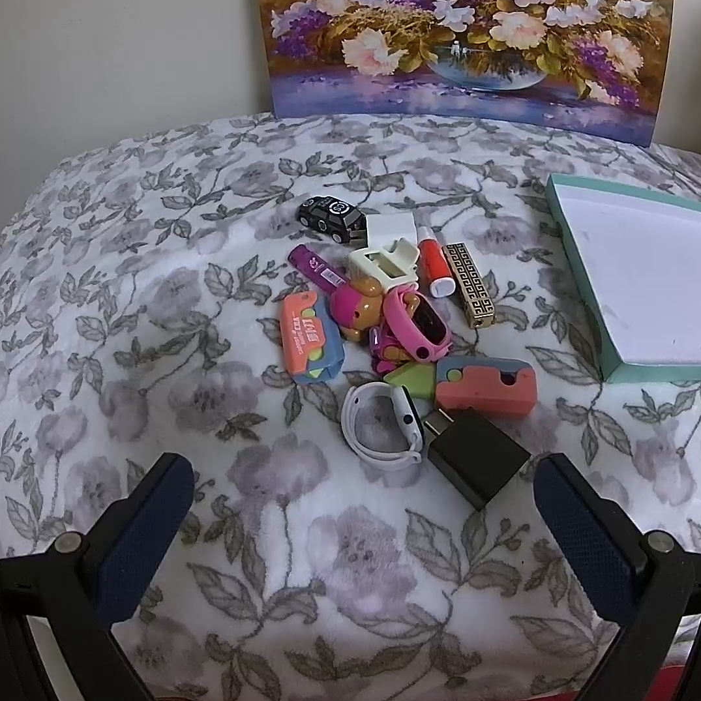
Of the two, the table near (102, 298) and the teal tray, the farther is the table.
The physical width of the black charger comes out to 0.043 m.
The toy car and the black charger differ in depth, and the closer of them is the black charger.
